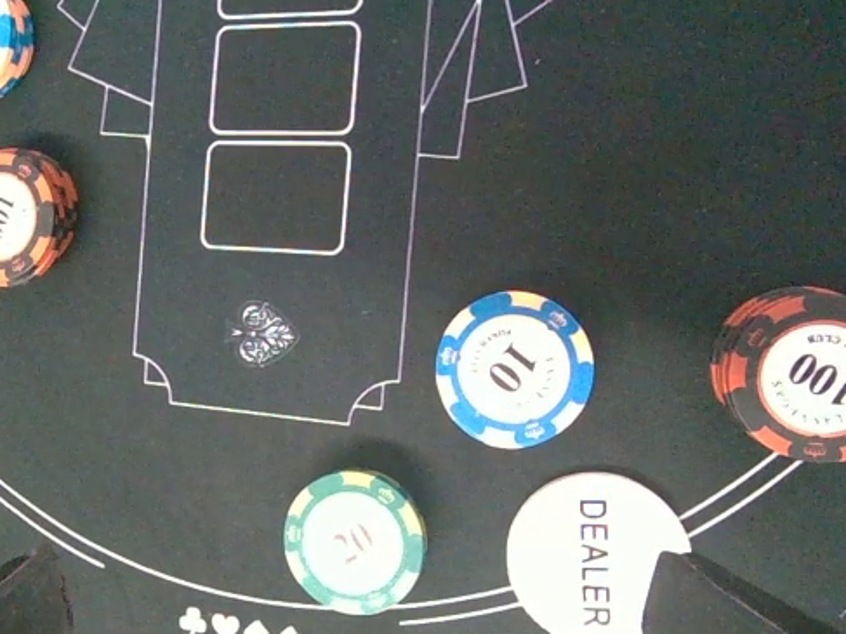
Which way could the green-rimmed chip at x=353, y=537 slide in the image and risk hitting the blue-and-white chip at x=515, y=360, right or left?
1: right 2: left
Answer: 1
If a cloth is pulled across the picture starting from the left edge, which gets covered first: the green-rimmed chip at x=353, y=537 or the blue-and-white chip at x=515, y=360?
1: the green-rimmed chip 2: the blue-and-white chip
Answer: 1
